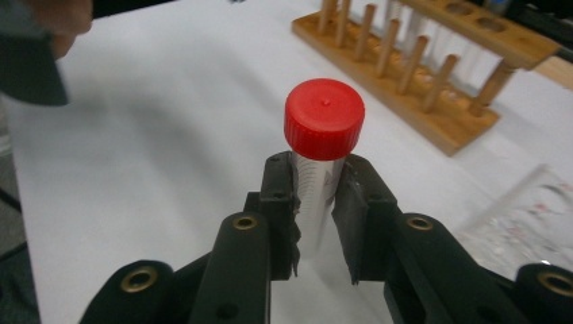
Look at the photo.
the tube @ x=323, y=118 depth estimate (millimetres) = 60
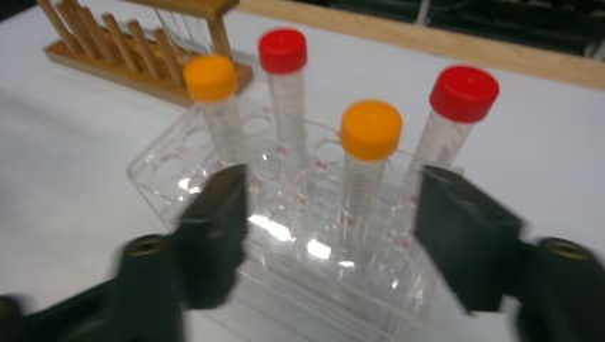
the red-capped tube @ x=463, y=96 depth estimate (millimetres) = 103
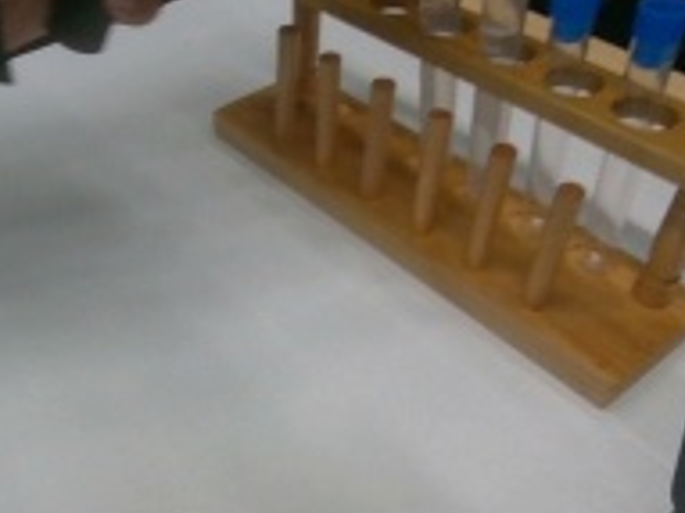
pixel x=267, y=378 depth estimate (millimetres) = 304
